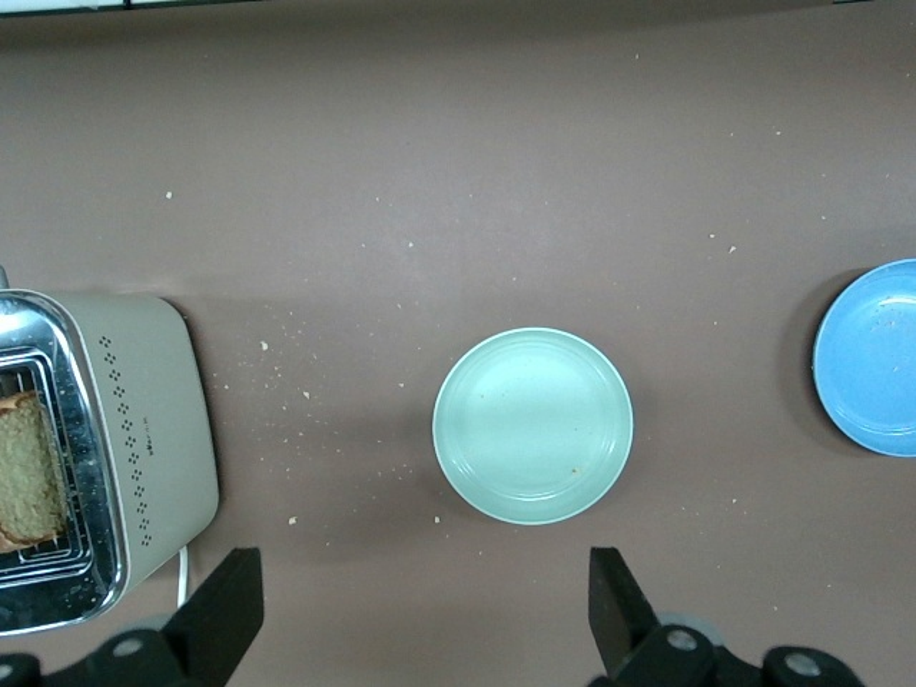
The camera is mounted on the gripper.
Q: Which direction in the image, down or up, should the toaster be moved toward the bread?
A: down
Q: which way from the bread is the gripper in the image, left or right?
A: right
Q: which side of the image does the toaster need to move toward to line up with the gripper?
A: right
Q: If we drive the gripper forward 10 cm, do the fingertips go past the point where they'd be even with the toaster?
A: no
